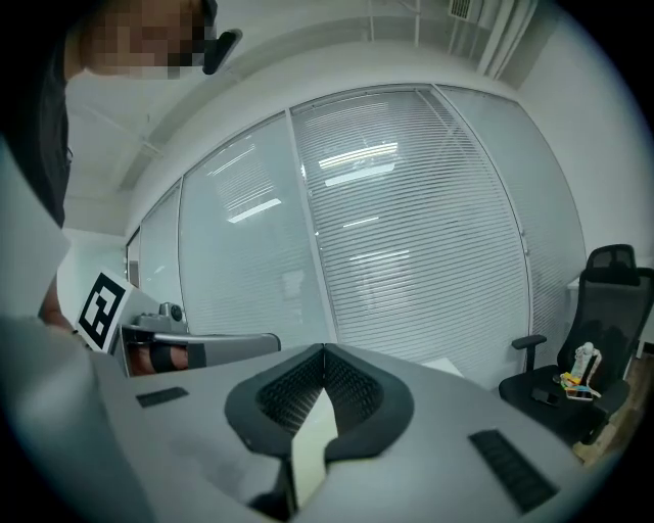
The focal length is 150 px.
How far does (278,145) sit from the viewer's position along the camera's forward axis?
2.506 feet

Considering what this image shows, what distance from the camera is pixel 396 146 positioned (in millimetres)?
639

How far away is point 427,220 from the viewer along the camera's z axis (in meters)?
0.60

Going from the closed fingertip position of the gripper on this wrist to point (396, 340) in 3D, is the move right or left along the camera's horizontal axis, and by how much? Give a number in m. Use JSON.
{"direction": "right", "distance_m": 0.310}

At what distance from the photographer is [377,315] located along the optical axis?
628 millimetres

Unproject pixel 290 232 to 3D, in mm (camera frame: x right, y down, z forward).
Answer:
(-175, -150, 712)

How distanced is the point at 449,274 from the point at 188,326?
5.241 ft

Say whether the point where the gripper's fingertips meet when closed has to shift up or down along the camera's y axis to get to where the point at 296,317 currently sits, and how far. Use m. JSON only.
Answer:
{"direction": "down", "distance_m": 0.194}

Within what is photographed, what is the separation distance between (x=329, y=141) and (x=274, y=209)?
1.587 ft

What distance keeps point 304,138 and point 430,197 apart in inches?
29.68

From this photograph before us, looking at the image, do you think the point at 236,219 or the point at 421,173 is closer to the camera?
the point at 421,173

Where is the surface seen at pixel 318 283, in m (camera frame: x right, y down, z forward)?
(-0.041, 0.087, 0.677)

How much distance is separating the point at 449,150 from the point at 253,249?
1157mm

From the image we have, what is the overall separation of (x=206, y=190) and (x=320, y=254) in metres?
0.96

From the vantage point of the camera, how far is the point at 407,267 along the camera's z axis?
0.61m

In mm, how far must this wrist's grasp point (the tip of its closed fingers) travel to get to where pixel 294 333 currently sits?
660

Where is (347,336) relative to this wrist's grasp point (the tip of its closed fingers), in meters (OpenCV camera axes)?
(0.098, 0.272, 0.543)

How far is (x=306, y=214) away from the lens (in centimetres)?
69.9

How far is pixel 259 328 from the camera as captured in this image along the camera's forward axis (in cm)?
72.2

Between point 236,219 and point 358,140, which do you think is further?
point 236,219

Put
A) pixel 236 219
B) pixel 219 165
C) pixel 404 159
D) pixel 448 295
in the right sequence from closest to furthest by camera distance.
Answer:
pixel 448 295 → pixel 404 159 → pixel 236 219 → pixel 219 165

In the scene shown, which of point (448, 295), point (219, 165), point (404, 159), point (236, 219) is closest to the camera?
point (448, 295)

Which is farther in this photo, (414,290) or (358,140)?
(358,140)

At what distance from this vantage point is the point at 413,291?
23.66 inches

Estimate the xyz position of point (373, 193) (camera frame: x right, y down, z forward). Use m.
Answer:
(0.210, -0.323, 0.656)

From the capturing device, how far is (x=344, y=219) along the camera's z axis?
26.66 inches

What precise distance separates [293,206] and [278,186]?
161 mm
